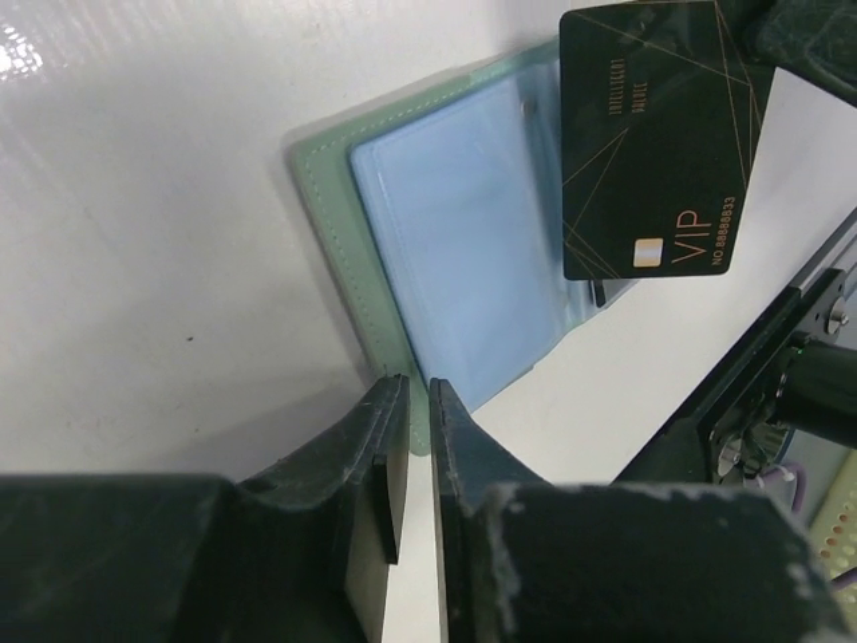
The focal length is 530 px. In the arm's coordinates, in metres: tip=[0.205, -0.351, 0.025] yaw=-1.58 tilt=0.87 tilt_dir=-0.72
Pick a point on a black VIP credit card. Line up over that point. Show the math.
Black VIP credit card: at (656, 134)
Spot straight below the gripper: (389, 368)
Gap right in the picture ~ 0.066 m
Gap up in the picture ~ 0.070 m
Picture right, in the arm's axes = (cos(yaw), sin(yaw)) = (cos(-1.58), sin(-1.58)) = (-0.009, -1.000)
Picture up, in the arm's axes = (-sin(yaw), cos(yaw)) = (1.000, -0.009)
Move = gap right * picture right + gap up * picture up = 0.066 * (-0.009, -1.000) + 0.070 * (1.000, -0.009) = (0.069, -0.067) m
New position = tip + move = (0.205, -0.351) + (0.069, -0.067) = (0.274, -0.418) m
Distance to move = sqrt(0.069**2 + (-0.067)**2) = 0.096 m
Lined up before the move (within 0.02 m)? 0.096 >= 0.02, so no
